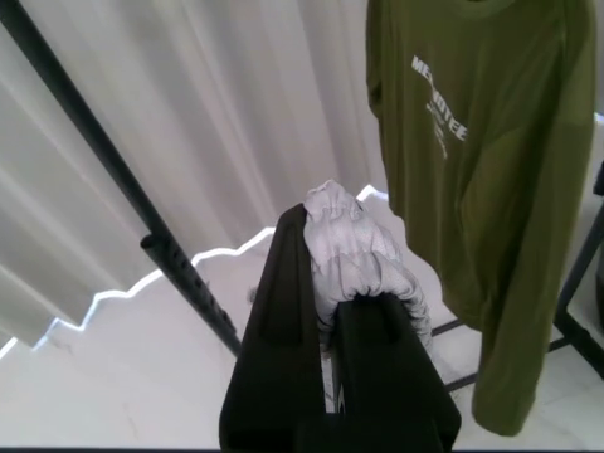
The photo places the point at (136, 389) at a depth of 119 cm.
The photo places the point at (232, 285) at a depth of 137 cm.
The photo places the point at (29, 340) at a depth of 137 cm.
